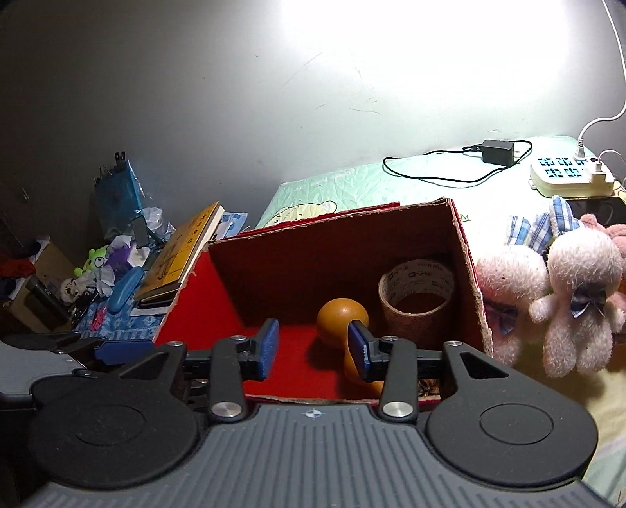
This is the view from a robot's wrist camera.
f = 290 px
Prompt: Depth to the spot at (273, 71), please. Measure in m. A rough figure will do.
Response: 0.54

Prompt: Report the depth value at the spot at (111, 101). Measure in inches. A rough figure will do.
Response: 25

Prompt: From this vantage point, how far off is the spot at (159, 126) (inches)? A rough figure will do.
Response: 26

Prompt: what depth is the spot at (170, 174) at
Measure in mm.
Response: 778

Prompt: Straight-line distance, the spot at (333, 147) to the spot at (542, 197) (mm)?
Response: 461

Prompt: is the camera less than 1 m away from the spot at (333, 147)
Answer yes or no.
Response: yes

